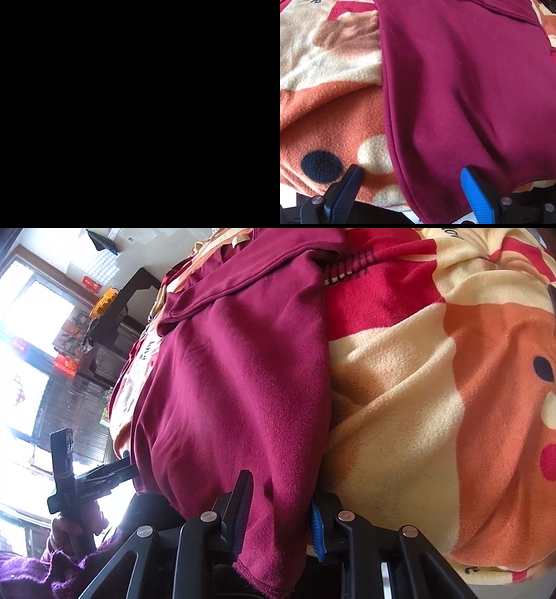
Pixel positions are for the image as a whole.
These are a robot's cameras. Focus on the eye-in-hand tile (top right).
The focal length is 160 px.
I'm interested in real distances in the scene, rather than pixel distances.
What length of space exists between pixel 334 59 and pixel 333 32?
0.172ft

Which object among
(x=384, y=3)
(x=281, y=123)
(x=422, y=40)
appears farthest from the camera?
(x=384, y=3)

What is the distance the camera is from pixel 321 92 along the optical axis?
0.098 metres

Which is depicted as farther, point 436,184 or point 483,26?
point 483,26

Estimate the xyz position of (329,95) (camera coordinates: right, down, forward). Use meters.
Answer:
(-0.061, -0.013, 0.100)

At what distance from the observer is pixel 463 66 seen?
147mm

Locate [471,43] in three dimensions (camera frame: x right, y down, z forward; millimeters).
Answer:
(64, -83, 173)

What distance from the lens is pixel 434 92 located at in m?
0.129

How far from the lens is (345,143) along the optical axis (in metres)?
0.110

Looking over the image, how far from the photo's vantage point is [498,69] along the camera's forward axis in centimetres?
16.7

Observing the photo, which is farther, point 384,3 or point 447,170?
point 384,3

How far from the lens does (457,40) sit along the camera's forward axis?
16.5cm

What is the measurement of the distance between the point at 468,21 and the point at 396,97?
0.530ft

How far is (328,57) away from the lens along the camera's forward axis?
0.134 meters

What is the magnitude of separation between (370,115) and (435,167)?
0.062 meters

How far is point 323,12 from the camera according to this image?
164mm

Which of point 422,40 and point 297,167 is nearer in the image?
point 297,167

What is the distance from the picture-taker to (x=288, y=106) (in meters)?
0.092

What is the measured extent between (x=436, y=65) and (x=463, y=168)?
0.294 feet

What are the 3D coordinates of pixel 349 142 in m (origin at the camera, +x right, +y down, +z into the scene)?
(-0.050, 0.022, 0.111)

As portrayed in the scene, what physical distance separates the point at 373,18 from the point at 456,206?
22.1 centimetres

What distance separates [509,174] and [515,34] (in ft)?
0.763

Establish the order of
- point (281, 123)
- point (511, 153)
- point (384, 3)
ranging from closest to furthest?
point (281, 123) → point (511, 153) → point (384, 3)
